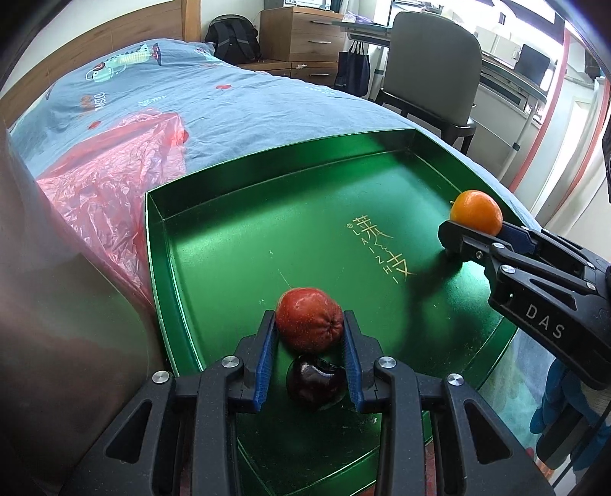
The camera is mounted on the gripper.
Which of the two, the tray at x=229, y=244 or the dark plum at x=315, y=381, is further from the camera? the tray
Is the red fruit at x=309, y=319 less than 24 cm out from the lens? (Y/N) Y
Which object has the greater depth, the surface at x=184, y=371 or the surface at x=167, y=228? the surface at x=167, y=228
